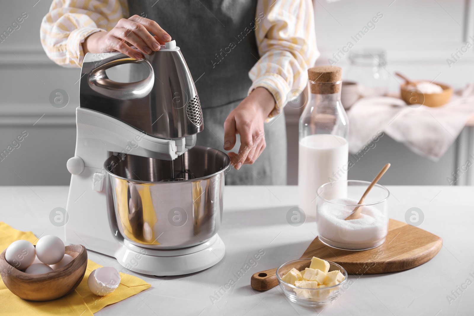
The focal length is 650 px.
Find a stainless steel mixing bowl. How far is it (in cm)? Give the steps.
Location: (167, 198)
Edges: (114, 203), (222, 191)
Size in pixels = sqrt((222 - 114)^2 + (203 - 191)^2) = 109 px
Real size ≈ 16.4 cm
Distance from the camera = focal length * real size / size in pixels = 650 * 16.4 / 109 = 97.8 cm
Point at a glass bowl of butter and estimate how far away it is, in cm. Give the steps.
Location: (311, 281)
Edges: (278, 279), (345, 283)
Size in pixels = sqrt((345 - 278)^2 + (283 - 279)^2) = 67 px
Real size ≈ 9.6 cm
Distance from the camera = focal length * real size / size in pixels = 650 * 9.6 / 67 = 93.1 cm
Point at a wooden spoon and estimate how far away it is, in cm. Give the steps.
Location: (365, 194)
Edges: (348, 220), (387, 163)
Size in pixels = sqrt((387 - 348)^2 + (220 - 163)^2) = 69 px
Real size ≈ 11.1 cm
Distance from the camera = focal length * real size / size in pixels = 650 * 11.1 / 69 = 104.6 cm
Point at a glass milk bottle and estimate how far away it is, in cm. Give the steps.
Location: (322, 137)
Edges: (315, 216), (328, 66)
Size in pixels = sqrt((328 - 315)^2 + (216 - 66)^2) = 151 px
Real size ≈ 27.0 cm
Distance from the camera = focal length * real size / size in pixels = 650 * 27.0 / 151 = 116.2 cm
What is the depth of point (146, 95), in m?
0.947
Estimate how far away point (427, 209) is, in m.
1.220
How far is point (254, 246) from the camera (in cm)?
109.5
